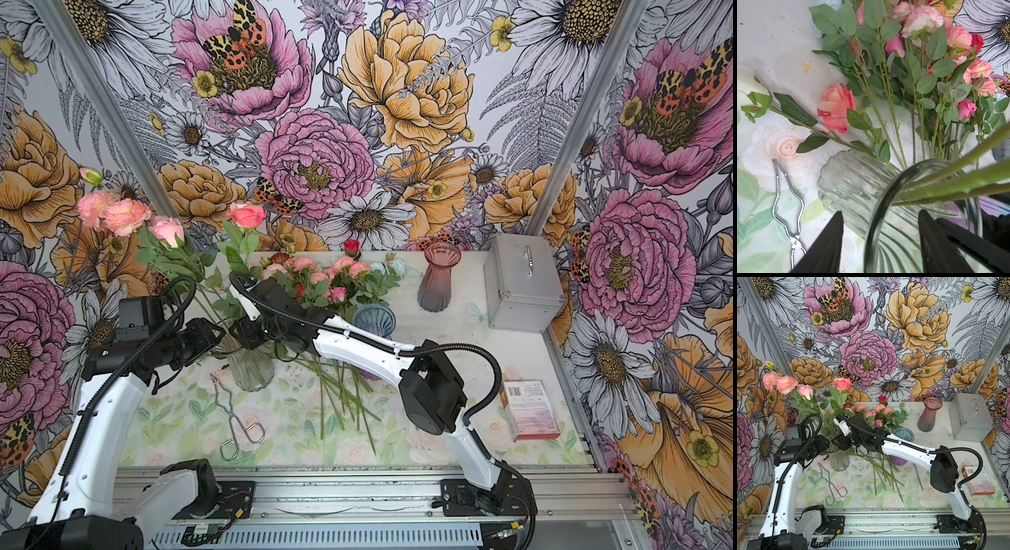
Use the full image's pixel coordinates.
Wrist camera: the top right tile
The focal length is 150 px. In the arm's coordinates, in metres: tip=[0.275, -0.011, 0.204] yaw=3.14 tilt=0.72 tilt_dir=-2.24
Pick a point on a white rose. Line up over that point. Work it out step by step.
White rose: pixel (739, 84)
Going straight down, the gripper lands at: (829, 172)
Error right in the picture ~ -0.112 m
Error up in the picture ~ 0.111 m
Picture right, in the arm's axes = (cos(yaw), sin(yaw)) = (cos(3.14), sin(3.14)) = (-1.000, 0.002)
Picture up, in the arm's axes = (-sin(yaw), cos(yaw)) = (-0.002, -1.000)
Move = error right * picture right + error up * picture up = -0.112 * (-1.000, 0.002) + 0.111 * (-0.002, -1.000) = (0.112, -0.111) m
Goal = tip + move = (0.275, -0.011) + (0.112, -0.111) = (0.387, -0.122) m
Distance to move = sqrt(0.112**2 + (-0.111)**2) = 0.158 m
Lined up already (within 0.02 m)? 0.158 >= 0.02, so no
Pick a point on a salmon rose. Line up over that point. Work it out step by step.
Salmon rose: pixel (836, 107)
Going straight down, the gripper lands at: (829, 172)
Error right in the picture ~ 0.000 m
Error up in the picture ~ 0.096 m
Picture right, in the arm's axes = (cos(yaw), sin(yaw)) = (cos(3.14), sin(3.14)) = (-1.000, 0.002)
Picture up, in the arm's axes = (-sin(yaw), cos(yaw)) = (-0.002, -1.000)
Move = error right * picture right + error up * picture up = 0.000 * (-1.000, 0.002) + 0.096 * (-0.002, -1.000) = (0.000, -0.096) m
Goal = tip + move = (0.275, -0.011) + (0.000, -0.096) = (0.275, -0.107) m
Distance to move = sqrt(0.000**2 + (-0.096)**2) = 0.096 m
Lined up already (within 0.02 m)? 0.096 >= 0.02, so no
